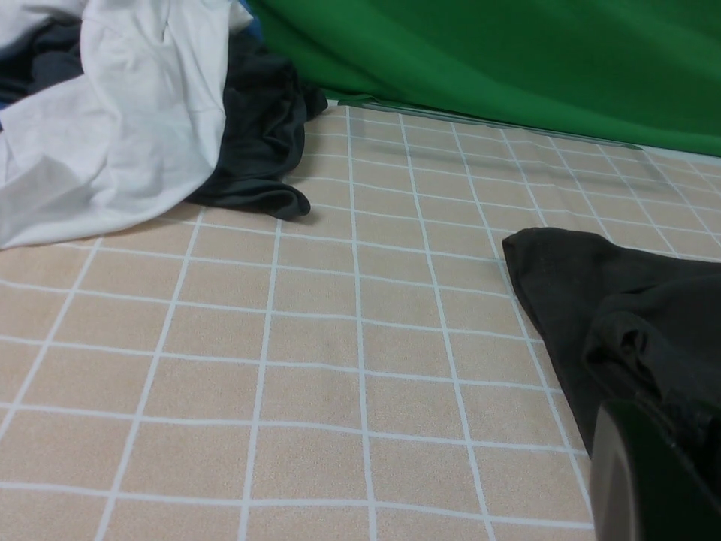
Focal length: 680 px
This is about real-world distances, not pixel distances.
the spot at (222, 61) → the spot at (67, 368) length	25 centimeters
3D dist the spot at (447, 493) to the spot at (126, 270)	20 centimeters
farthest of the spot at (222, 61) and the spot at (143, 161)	the spot at (222, 61)
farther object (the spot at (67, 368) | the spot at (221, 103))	the spot at (221, 103)
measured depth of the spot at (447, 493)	28 centimeters
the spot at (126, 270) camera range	36 centimeters
